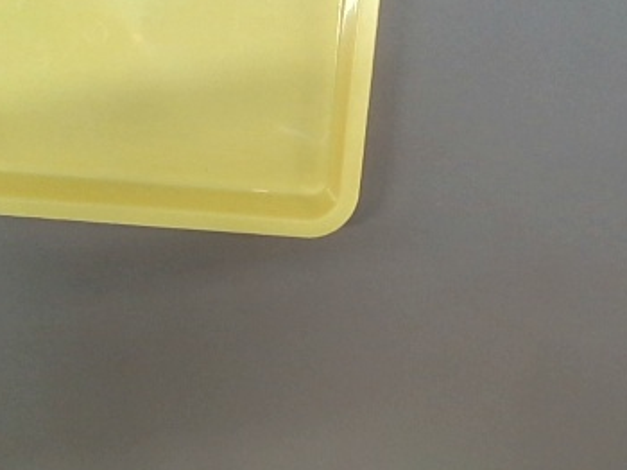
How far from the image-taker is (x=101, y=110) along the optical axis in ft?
1.72

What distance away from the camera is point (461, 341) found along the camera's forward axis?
0.58 metres

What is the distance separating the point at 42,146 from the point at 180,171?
0.10 m

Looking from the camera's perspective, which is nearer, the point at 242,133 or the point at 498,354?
the point at 242,133

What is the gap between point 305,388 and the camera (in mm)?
603

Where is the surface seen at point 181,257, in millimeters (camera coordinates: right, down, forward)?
(-104, 18, 562)

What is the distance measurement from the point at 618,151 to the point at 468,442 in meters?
0.29

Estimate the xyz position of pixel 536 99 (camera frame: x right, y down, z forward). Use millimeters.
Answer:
(167, -101, 511)

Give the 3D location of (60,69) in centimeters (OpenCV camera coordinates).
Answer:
(-18.3, -12.0, 51.4)

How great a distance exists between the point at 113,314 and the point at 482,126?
33.3 centimetres

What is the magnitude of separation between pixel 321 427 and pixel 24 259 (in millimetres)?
287

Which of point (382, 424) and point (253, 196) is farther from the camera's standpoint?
point (382, 424)

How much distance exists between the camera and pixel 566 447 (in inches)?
24.41

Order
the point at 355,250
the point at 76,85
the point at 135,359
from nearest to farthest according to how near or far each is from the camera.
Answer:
the point at 76,85 → the point at 355,250 → the point at 135,359

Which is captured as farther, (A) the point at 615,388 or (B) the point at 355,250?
(A) the point at 615,388

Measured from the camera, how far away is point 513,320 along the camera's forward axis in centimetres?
57.6

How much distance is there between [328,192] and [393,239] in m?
0.07

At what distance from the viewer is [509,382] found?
0.60 metres

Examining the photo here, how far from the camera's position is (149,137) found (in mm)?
531

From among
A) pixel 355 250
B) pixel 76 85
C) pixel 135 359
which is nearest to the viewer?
pixel 76 85

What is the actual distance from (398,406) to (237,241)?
0.675ft

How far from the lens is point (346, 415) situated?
0.61 metres

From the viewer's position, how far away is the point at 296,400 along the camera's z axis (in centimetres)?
60.7
